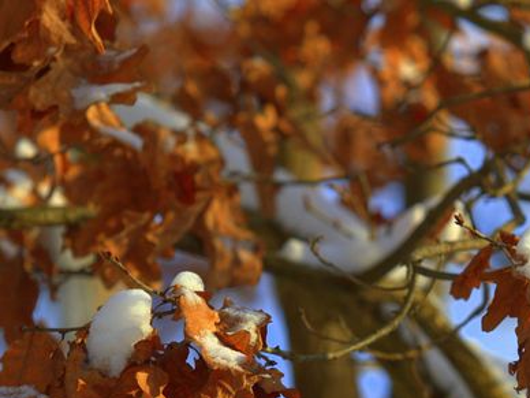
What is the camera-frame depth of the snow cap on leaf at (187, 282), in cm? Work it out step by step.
Edges: (171, 282), (204, 289)
Actual size across the view ≈ 2.5 cm
Size in the image = sqrt((204 - 171)^2 + (289 - 282)^2) = 34 px
Focal length ≈ 5080 px
Depth = focal length * actual size / size in the image = 5080 * 2.5 / 34 = 373.5 cm
